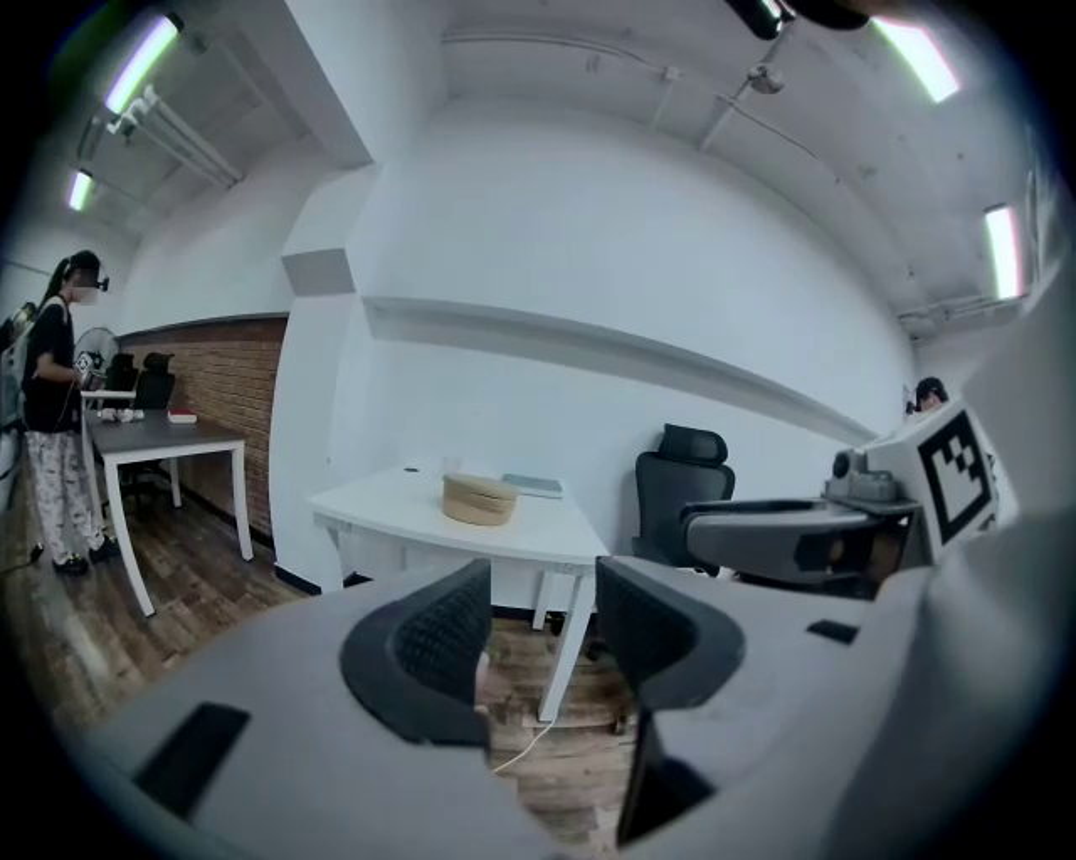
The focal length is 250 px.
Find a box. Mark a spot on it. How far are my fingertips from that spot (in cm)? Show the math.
Where the fingertips would meet: at (558, 545), depth ≈ 11.0 cm
Box: at (479, 499), depth ≈ 62.4 cm
Ahead = object depth - fingertip depth = 62.4 - 11.0 = 51.4 cm
Right of the fingertips ≈ -16.3 cm
Down from the fingertips ≈ 12.6 cm
Straight-line distance = √(ahead² + right² + down²) = √(51.4² + (-16.3)² + 12.6²) = 55.4 cm
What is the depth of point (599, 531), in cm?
116.8
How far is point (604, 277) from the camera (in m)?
0.957
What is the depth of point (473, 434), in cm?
111.3
